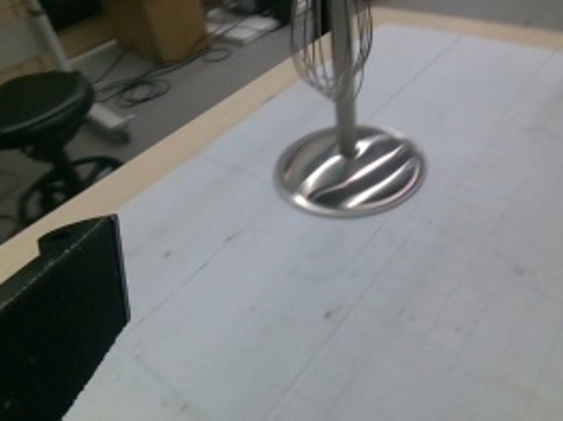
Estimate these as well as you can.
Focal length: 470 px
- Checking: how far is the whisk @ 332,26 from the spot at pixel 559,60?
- Around 36.5 cm.
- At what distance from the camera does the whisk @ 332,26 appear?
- Around 36.4 cm.
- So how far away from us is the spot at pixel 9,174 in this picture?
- Around 174.8 cm.
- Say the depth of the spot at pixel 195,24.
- Around 220.6 cm.
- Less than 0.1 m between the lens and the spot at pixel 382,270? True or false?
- False.
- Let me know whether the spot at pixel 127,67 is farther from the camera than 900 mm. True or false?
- True.
